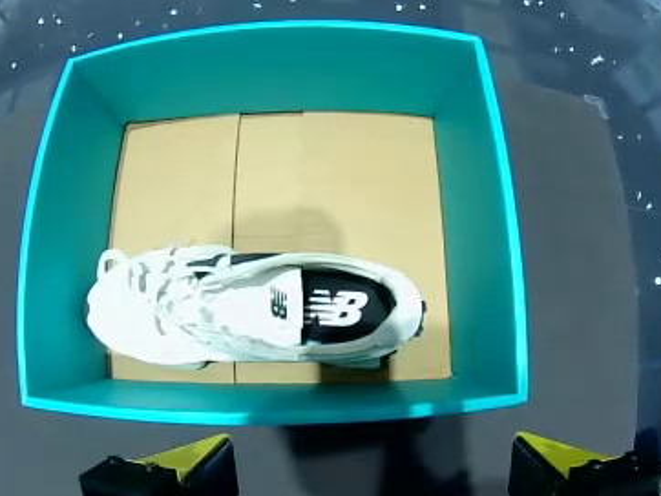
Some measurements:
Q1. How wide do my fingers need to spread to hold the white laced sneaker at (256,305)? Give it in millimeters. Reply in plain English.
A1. For the white laced sneaker at (256,305), the width is 76 millimeters.

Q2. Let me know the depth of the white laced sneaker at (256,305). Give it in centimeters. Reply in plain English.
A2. The camera sees the white laced sneaker at (256,305) at a depth of 26.7 centimeters.

